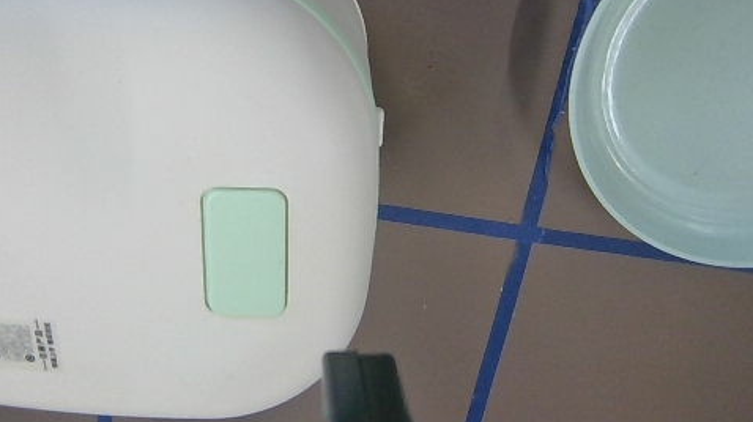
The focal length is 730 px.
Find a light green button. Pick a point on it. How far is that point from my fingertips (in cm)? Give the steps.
Where the fingertips would meet: at (359, 402), depth ~ 16.0 cm
Light green button: at (243, 219), depth ~ 21.8 cm
Ahead = object depth - fingertip depth = 21.8 - 16.0 = 5.8 cm
Right of the fingertips ~ -3.1 cm
Down from the fingertips ~ -3.3 cm
Total distance = sqrt(ahead**2 + right**2 + down**2) = sqrt(5.8**2 + (-3.1)**2 + (-3.3)**2) = 7.4 cm
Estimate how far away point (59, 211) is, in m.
0.220
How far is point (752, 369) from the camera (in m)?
0.442
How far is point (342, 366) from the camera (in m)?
0.150
